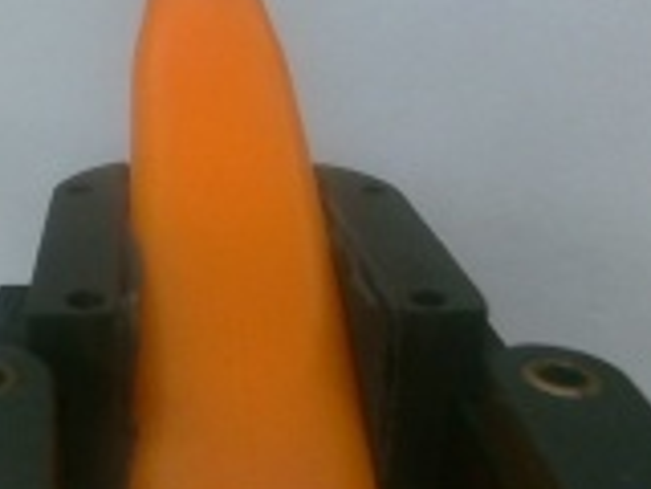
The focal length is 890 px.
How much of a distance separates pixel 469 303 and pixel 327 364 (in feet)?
0.048

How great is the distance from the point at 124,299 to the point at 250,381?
0.014 m

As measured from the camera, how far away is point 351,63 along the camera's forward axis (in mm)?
250

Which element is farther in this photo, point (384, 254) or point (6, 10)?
point (6, 10)

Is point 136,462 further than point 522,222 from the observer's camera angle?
No

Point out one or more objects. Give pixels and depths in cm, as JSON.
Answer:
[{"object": "brush handle", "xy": [217, 311], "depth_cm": 8.7}]

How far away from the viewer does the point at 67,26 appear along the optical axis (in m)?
0.256

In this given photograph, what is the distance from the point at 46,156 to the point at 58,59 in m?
0.039

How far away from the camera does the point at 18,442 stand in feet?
0.201

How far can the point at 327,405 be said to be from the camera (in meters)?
0.083

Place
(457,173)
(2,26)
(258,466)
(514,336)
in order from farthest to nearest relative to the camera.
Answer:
1. (2,26)
2. (457,173)
3. (514,336)
4. (258,466)

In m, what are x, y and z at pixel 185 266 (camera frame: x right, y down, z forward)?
(-0.014, 0.002, 0.090)

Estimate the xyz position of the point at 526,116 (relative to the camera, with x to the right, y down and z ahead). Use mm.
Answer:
(50, -33, 239)

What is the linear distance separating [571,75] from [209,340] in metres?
0.188

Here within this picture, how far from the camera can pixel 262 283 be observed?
0.090 m

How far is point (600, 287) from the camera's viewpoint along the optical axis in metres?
0.208

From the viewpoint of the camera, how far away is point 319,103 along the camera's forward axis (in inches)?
9.43

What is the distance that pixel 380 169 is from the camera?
22.6 centimetres
